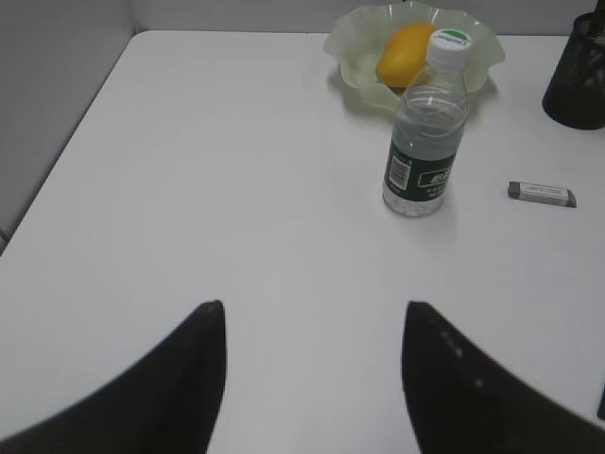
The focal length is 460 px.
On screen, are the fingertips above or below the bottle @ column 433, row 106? Below.
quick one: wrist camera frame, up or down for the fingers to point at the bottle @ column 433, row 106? Up.
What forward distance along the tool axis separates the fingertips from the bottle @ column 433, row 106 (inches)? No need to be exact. 11 inches.
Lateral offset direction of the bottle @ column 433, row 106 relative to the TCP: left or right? Right.
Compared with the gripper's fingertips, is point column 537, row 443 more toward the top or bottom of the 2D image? Bottom.
